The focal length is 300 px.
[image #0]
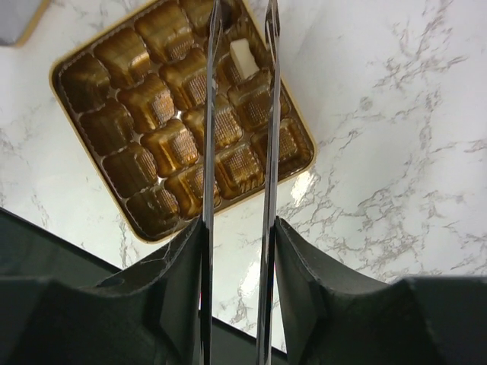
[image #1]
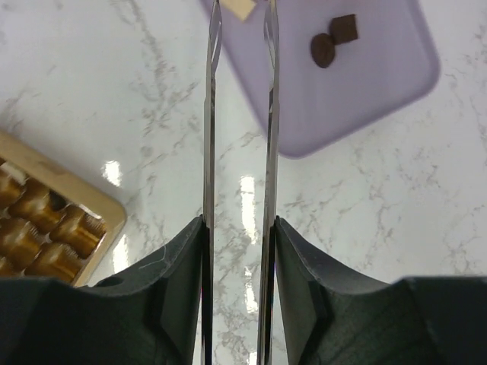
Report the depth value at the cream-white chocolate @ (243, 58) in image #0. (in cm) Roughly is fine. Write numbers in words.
twenty-six centimetres
